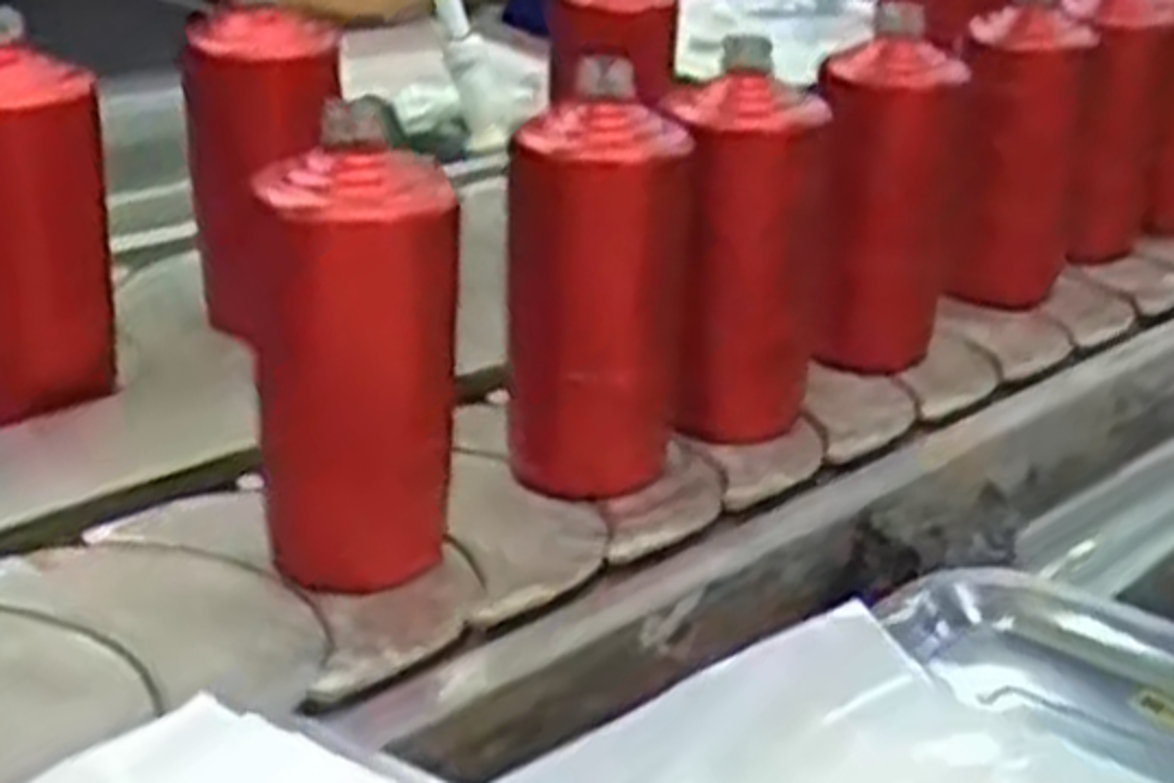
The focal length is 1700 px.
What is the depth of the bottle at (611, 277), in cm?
77.5
